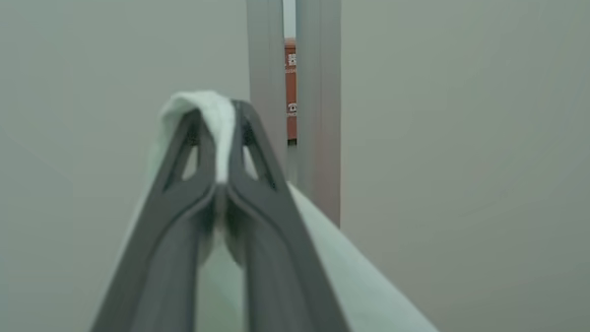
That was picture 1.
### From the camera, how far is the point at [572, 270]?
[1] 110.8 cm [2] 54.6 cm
2

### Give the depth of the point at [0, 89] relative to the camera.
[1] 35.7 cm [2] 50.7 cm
1

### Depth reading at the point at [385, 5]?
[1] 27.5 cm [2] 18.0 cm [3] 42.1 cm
3

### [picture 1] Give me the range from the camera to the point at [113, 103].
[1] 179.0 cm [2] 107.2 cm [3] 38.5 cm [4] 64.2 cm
3

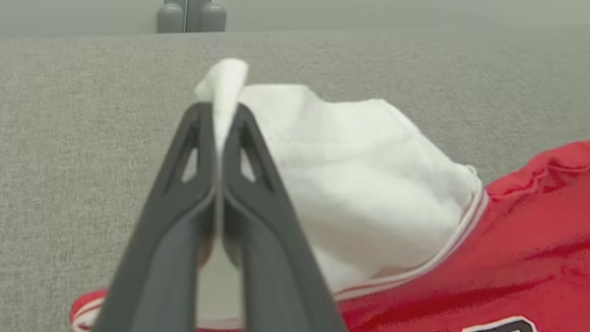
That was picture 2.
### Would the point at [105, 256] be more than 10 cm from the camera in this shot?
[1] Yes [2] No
1

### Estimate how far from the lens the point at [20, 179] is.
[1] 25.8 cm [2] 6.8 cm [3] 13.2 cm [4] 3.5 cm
1

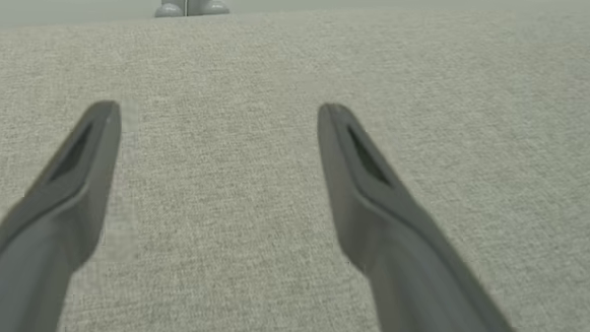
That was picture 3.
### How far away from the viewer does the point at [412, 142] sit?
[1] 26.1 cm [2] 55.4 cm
1

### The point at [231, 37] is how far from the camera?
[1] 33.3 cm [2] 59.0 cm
1

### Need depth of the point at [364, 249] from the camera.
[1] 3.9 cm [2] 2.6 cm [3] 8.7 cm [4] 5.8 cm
3

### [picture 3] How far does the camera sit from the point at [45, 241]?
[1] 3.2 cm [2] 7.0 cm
2

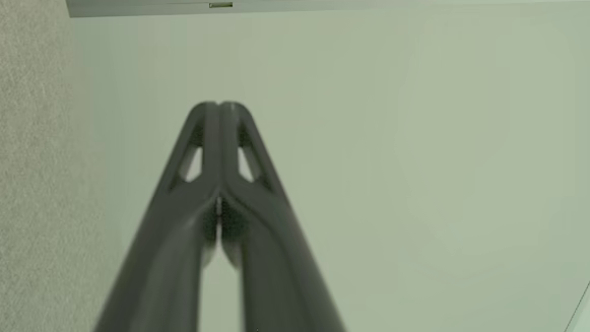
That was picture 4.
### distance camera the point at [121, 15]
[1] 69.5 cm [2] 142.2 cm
1

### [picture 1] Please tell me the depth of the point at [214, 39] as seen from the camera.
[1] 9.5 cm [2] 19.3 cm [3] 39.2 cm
3

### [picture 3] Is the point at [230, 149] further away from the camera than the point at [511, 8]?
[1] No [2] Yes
1

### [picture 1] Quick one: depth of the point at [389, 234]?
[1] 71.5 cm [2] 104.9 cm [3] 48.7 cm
3

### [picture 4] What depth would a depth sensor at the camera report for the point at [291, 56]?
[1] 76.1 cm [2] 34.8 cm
1

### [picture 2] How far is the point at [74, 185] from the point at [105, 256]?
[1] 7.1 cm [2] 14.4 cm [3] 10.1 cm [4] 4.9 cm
4

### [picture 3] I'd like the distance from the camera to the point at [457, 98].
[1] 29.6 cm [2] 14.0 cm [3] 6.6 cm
1

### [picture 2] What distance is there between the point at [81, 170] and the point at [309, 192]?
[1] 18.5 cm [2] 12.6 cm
1

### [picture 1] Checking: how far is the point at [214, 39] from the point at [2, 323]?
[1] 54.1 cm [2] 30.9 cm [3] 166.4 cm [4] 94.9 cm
2

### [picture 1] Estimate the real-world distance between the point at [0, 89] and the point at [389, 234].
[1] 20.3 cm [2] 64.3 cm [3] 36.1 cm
3

